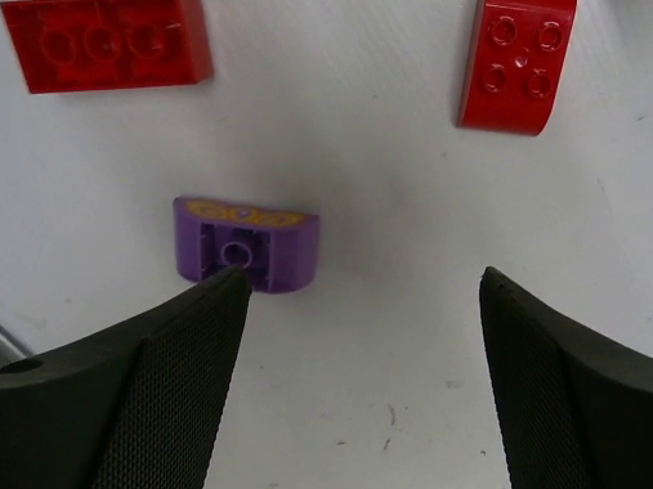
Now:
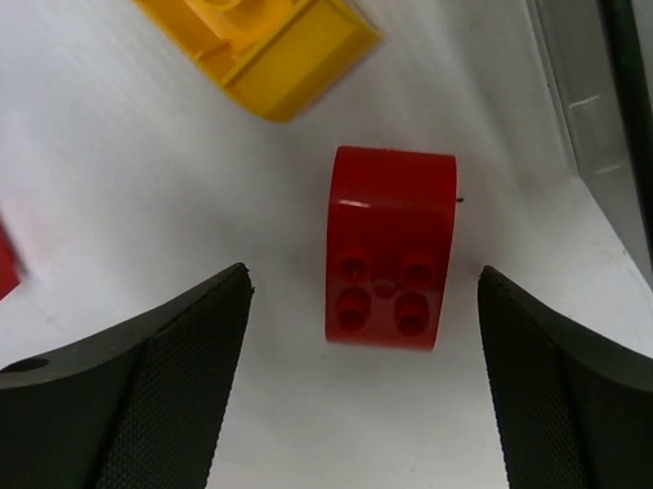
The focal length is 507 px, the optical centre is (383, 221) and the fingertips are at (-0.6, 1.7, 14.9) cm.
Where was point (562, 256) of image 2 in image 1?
[640, 60]
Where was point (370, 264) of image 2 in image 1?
[510, 45]
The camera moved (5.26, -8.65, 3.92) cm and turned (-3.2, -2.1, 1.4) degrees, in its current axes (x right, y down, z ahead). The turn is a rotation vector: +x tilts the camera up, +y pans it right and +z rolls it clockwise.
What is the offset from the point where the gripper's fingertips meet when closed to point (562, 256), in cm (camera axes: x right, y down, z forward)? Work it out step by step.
Same point in image 1: (640, 60)
Lens distortion: small
Without the rotation = (640, 60) rotated by (3.2, 2.1, -1.4) degrees = (665, 18)
Parallax in y = 18 - 256 = -238 px
Pixels from centre = 18 - 221 = -203 px
Depth = (focal length * move down - pixels from centre * move ahead) / parallax = (507 * (-8.65) - (-203) * 3.92) / (-238) = (-4385.55 - (-795.76)) / (-238) = -3589.79 / (-238) = 15.1 cm
Right of the camera = (x - centre x) * depth / focal length = (562 - 383) * 15.1 / 507 = 5.3 cm
Down from the camera = (y - centre y) * depth / focal length = (256 - 221) * 15.1 / 507 = 1.0 cm
Offset = (right, down, depth) - fingertips = (5.3, 1.0, 15.1) - (-0.6, 1.7, 14.9) = (5.9, -0.7, 0.2) cm
Between the fingers? no
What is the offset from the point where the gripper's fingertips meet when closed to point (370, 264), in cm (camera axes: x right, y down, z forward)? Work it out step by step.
Same point in image 1: (510, 45)
Lens distortion: small
Without the rotation = (510, 45) rotated by (3.2, 2.1, -1.4) degrees = (528, 7)
Parallax in y = 7 - 264 = -257 px
Pixels from centre = 7 - 221 = -214 px
Depth = (focal length * move down - pixels from centre * move ahead) / parallax = (507 * (-8.65) - (-214) * 3.92) / (-257) = (-4385.55 - (-838.88)) / (-257) = -3546.67 / (-257) = 13.8 cm
Right of the camera = (x - centre x) * depth / focal length = (370 - 383) * 13.8 / 507 = -0.4 cm
Down from the camera = (y - centre y) * depth / focal length = (264 - 221) * 13.8 / 507 = 1.2 cm
Offset = (right, down, depth) - fingertips = (-0.4, 1.2, 13.8) - (-0.6, 1.7, 14.9) = (0.2, -0.5, -1.1) cm
Between the fingers? maybe
